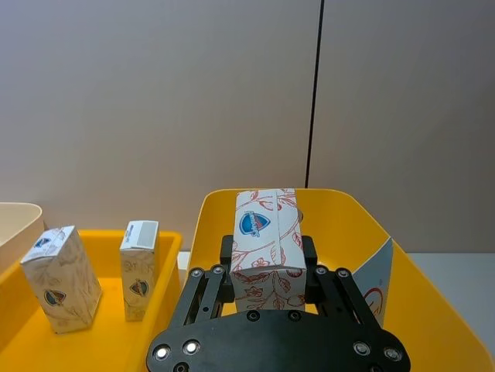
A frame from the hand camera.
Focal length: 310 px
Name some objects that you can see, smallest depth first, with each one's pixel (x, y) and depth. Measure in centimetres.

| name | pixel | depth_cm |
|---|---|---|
| yellow plastic bin | [435, 338] | 24.1 |
| beige floral box | [57, 268] | 30.0 |
| beige floral box | [138, 245] | 31.7 |
| yellow plastic bin | [28, 342] | 32.0 |
| beige plastic bowl | [21, 224] | 46.5 |

